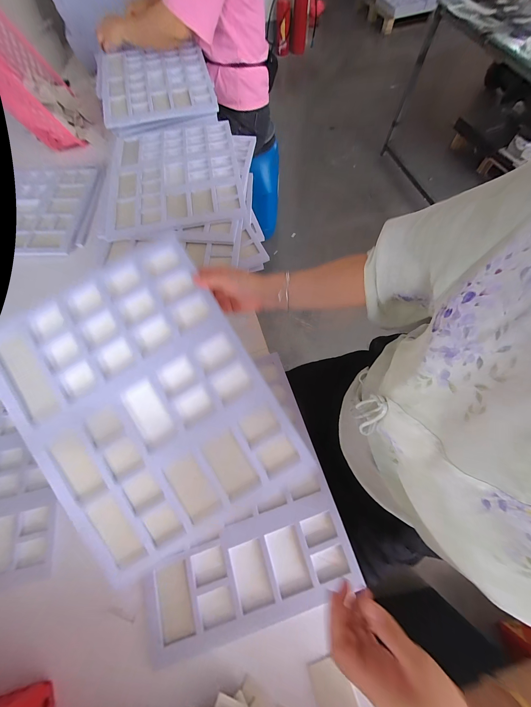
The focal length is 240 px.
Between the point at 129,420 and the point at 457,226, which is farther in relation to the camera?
the point at 129,420

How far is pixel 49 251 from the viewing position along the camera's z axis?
65.7 centimetres

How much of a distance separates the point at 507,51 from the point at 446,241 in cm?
184.7

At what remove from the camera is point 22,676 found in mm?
354

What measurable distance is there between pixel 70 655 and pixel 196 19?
1677 millimetres

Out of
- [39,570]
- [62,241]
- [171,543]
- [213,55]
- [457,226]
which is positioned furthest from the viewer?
[213,55]

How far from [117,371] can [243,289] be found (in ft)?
0.746

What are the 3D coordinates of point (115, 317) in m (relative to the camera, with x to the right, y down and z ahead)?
(-0.229, -0.055, 0.359)

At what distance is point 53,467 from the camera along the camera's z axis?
0.346 meters

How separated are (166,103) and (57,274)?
2.129 ft

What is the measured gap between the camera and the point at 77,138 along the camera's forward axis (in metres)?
0.803

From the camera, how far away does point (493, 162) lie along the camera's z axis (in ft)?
5.212

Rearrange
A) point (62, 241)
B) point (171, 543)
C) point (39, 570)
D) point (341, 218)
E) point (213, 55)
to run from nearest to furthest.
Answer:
1. point (171, 543)
2. point (39, 570)
3. point (62, 241)
4. point (213, 55)
5. point (341, 218)

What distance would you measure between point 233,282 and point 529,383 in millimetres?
329

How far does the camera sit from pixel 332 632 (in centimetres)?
25.0

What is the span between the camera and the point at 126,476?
1.130 ft

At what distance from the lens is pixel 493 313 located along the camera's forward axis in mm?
165

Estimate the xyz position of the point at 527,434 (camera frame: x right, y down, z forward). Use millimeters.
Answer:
(168, 52, 150)

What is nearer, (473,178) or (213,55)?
(213,55)

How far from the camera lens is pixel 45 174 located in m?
0.754

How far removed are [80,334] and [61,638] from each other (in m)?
0.482

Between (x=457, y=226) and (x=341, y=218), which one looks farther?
(x=341, y=218)

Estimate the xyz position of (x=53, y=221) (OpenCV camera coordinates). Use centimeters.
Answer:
(-62.2, -38.6, 68.9)
